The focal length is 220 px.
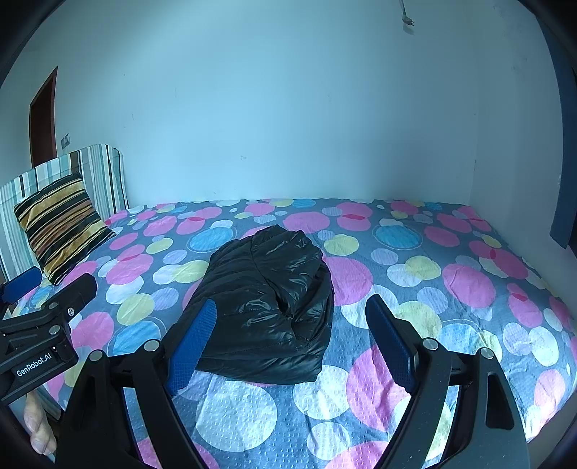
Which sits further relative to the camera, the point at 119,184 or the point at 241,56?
the point at 119,184

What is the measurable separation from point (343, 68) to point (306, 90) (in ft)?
0.615

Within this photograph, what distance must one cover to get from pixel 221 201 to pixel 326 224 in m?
0.542

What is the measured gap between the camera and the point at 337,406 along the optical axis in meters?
0.228

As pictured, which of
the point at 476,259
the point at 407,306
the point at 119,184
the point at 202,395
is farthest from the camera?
the point at 119,184

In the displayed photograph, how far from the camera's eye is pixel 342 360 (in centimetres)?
30.0

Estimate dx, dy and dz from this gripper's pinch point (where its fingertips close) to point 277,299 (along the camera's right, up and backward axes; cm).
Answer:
(-2.1, -4.0, -15.8)

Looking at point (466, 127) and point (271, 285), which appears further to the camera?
point (466, 127)

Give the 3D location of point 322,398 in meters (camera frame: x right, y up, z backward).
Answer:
(0.041, -0.211, -0.243)

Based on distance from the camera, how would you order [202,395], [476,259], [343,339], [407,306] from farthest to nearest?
[476,259]
[407,306]
[343,339]
[202,395]

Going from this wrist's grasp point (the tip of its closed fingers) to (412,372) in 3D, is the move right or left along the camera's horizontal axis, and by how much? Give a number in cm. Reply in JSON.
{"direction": "right", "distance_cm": 4.3}

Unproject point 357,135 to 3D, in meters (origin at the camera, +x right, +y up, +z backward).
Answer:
(0.269, 0.440, -0.813)

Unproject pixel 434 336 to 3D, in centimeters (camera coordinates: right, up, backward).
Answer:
(25.2, -16.8, -30.7)

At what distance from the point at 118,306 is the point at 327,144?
0.913 m

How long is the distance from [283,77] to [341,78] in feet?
0.772

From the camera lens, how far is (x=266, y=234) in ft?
1.376

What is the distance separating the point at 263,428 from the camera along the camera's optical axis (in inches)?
7.99

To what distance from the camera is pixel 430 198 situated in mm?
890

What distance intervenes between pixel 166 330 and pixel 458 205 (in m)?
1.215

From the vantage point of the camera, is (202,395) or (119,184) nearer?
(202,395)

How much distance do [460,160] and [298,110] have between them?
2.591 ft

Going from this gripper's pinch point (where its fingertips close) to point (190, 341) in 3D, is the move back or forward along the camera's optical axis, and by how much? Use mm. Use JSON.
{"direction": "back", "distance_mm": 48}

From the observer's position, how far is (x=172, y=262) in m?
0.576

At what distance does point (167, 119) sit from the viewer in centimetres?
83.5

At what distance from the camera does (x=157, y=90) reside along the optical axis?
75.6cm

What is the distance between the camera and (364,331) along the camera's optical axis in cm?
35.2

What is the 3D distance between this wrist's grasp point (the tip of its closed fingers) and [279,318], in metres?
0.128
